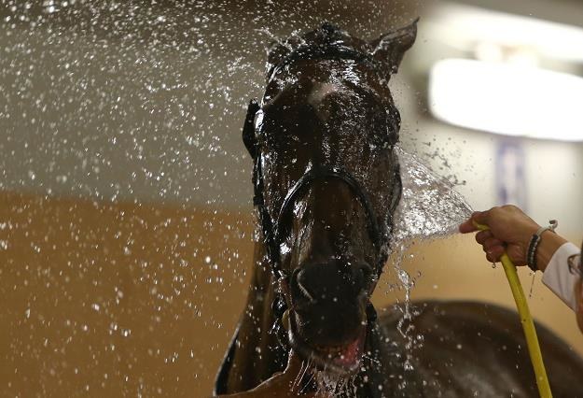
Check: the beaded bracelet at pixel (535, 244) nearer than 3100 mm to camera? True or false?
true

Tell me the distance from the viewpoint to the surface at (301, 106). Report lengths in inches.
72.0

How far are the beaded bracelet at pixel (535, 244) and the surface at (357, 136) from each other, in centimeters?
33.4

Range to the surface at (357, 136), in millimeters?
1817

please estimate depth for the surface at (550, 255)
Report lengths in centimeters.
171.5

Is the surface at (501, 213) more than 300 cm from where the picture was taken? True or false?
false

